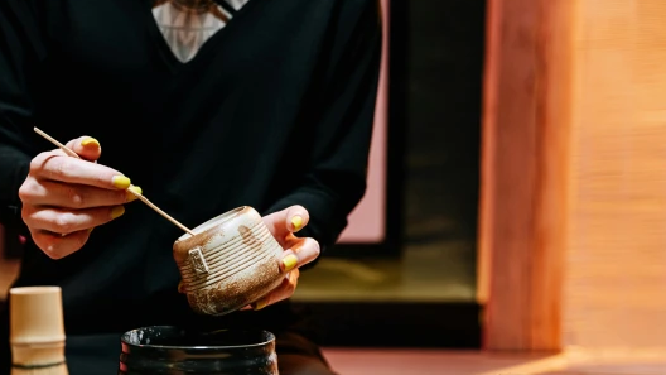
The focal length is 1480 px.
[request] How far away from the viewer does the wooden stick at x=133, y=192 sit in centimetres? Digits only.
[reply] 131
